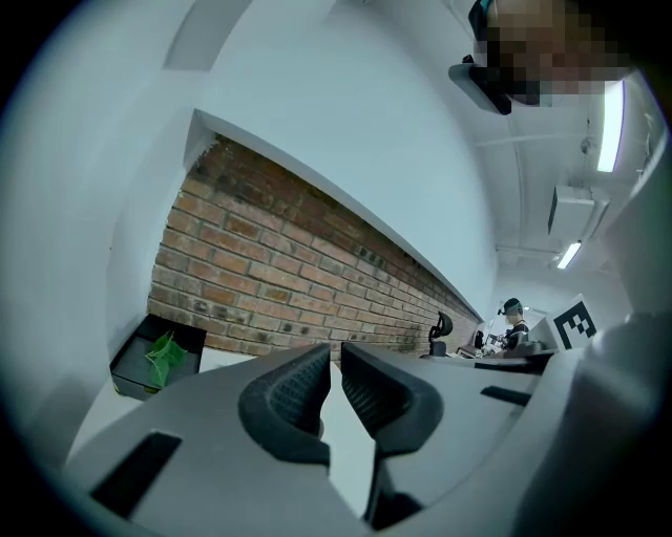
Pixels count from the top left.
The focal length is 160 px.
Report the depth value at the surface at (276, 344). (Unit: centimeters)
59.2 cm
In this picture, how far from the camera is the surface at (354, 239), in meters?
0.722 m
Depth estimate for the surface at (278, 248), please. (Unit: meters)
0.551 m
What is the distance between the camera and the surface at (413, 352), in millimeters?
1265 mm
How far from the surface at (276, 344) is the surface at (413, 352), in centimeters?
126.2 cm
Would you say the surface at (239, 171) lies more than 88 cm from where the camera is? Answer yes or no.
No
